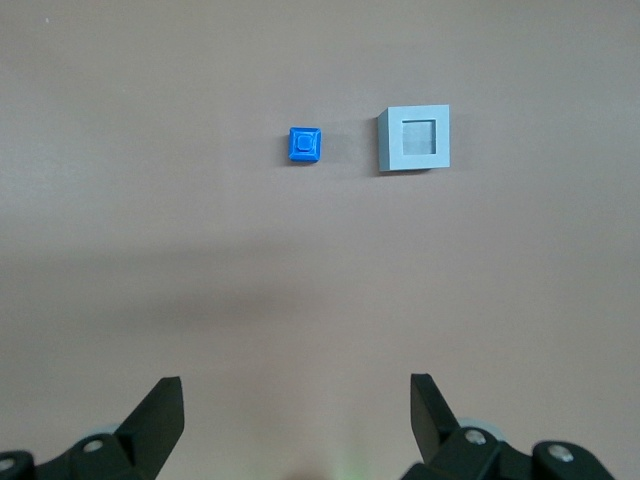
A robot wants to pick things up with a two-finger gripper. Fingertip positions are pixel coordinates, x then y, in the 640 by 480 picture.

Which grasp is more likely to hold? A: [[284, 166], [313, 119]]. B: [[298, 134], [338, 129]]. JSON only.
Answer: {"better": "A", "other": "finger_hits_object"}

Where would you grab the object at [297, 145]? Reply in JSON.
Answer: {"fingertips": [[282, 145], [325, 146]]}

